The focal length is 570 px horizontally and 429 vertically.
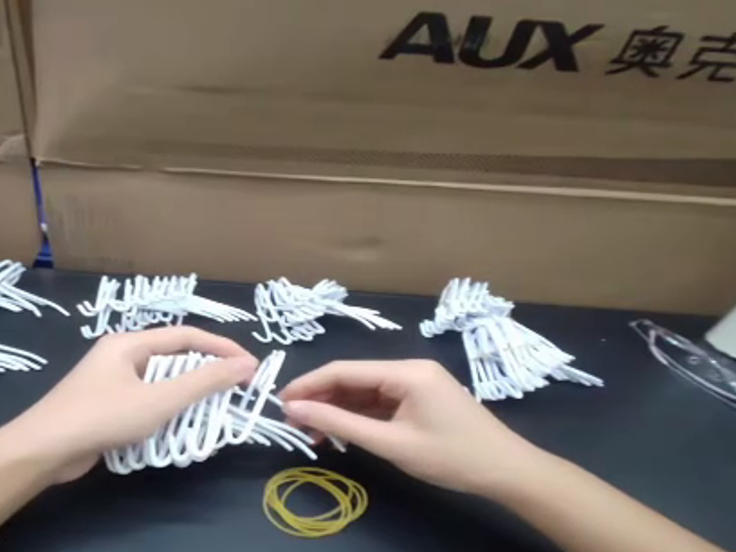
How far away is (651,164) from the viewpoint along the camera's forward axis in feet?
1.725

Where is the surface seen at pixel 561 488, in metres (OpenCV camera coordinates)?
(0.082, 0.122, 0.259)

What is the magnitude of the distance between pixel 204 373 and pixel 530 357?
241 millimetres

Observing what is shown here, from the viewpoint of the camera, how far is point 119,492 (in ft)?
0.905

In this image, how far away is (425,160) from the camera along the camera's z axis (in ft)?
1.565

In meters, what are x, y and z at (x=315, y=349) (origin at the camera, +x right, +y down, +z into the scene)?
(-0.040, 0.074, 0.428)

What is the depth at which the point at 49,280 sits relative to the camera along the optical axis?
48.5 centimetres

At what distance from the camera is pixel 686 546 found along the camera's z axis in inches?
9.86

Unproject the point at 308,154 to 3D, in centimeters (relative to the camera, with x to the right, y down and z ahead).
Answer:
(-4.8, -12.3, 45.3)

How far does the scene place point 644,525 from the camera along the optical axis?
0.254 meters

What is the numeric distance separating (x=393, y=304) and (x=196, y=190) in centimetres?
21.4

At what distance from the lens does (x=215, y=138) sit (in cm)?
42.7

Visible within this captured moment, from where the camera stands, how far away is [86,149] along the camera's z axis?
1.353ft

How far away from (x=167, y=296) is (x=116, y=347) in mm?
160

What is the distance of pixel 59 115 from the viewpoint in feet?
1.290
